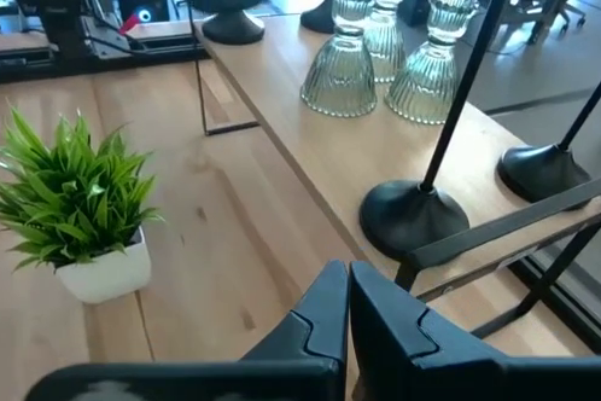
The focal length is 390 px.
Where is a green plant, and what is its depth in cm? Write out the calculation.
Position in the image: (69, 204)
Opposite edges: (12, 110), (109, 250)
Size in pixels = √((109 - 12)² + (250 - 110)²) = 170 px
Real size ≈ 11.1 cm
Depth = focal length · real size / size in pixels = 390 · 11.1 / 170 = 25.5 cm
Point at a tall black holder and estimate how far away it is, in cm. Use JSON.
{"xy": [541, 170], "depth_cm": 27.3}
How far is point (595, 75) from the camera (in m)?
2.958
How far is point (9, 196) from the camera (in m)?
0.262
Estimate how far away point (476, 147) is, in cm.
31.8
